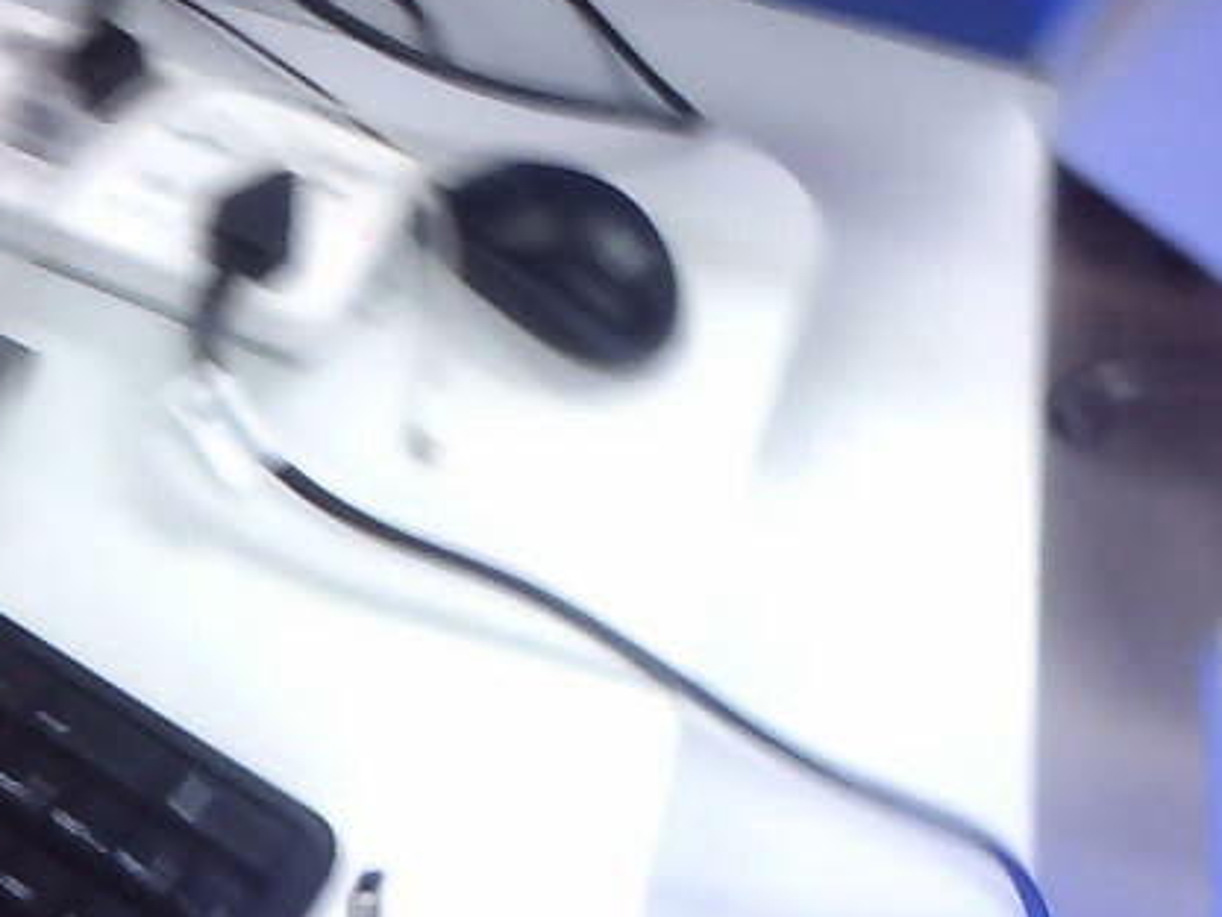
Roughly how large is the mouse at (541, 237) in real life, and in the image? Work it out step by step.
Physical size ≈ 10.1 cm
Opposite edges: (458, 176), (673, 335)
Apparent size = √((673 - 458)² + (335 - 176)²) = 267 px
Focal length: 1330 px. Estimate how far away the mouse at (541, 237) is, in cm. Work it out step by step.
Depth = focal length × physical size / apparent size = 1330 × 10.1 / 267 = 50.3 cm
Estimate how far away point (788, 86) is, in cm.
65.3
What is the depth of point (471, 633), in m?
0.410
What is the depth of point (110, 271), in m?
0.460
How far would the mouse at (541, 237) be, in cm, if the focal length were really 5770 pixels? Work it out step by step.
Depth = focal length × physical size / apparent size = 5770 × 10.1 / 267 = 218.3 cm
